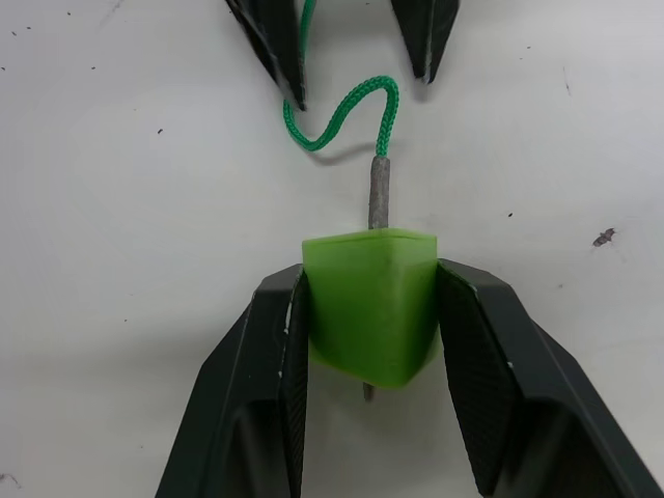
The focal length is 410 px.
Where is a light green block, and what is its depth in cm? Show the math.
Pixel: (370, 305)
Opposite edges: (368, 230), (377, 385)
Span in pixels = sqrt((377 - 368)^2 + (385 - 230)^2) = 155 px
True span ≈ 3.1 cm
Depth = focal length * true span / span in pixels = 410 * 3.1 / 155 = 8.2 cm
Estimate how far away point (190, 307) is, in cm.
9.7
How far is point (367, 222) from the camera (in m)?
0.102
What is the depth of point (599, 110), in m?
0.111
